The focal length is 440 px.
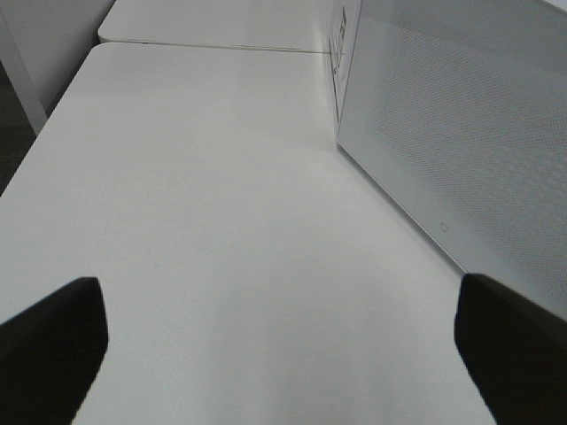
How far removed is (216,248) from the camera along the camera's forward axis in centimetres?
42.9

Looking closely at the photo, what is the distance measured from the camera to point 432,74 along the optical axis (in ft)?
1.17

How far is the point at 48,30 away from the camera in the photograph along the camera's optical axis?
58.3 centimetres

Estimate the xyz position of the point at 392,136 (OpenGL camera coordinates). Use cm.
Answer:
(10.9, 5.5, -43.0)

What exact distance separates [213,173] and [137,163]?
89 mm

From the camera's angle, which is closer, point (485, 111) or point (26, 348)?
point (26, 348)

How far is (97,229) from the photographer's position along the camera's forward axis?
1.436 ft

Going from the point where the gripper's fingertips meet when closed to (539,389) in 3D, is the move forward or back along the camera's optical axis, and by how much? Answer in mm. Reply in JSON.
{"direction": "back", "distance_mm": 33}

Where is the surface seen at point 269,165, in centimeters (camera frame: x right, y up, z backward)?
(-1.4, 3.3, -51.3)

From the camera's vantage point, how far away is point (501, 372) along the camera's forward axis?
0.10 metres

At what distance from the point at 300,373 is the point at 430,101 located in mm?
247

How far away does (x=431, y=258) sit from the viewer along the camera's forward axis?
1.415 ft

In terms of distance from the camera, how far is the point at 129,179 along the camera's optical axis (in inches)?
19.20

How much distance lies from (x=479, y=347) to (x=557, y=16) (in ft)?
0.74

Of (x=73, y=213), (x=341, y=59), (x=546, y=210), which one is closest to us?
(x=546, y=210)

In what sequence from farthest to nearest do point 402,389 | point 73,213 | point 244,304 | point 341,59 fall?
point 341,59, point 73,213, point 244,304, point 402,389

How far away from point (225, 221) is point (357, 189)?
153 mm

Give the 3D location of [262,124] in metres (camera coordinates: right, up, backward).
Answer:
(-0.025, 0.089, -0.564)

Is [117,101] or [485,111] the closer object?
[485,111]

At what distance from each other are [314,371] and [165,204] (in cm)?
22.9

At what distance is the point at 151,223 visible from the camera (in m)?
0.45

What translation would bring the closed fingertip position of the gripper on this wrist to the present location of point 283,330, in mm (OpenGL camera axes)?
(1, -85, -251)

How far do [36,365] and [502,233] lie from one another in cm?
33.9

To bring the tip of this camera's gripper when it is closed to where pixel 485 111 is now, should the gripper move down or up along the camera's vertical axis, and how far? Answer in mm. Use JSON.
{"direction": "up", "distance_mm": 92}

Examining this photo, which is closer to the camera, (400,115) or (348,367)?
(348,367)

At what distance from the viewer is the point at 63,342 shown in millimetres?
99

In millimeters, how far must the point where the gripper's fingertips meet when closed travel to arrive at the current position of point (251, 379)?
251
